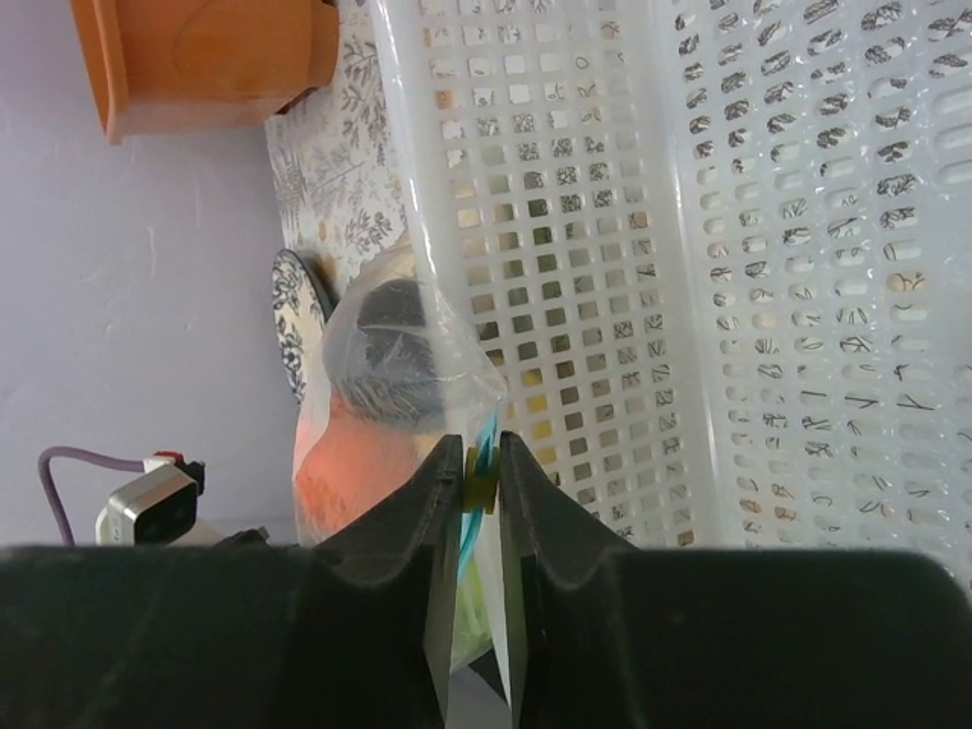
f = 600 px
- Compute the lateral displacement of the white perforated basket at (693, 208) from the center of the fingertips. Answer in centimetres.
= right: 8
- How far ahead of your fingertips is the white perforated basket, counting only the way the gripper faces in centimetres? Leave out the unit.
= 12
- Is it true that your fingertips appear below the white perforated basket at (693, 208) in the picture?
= yes
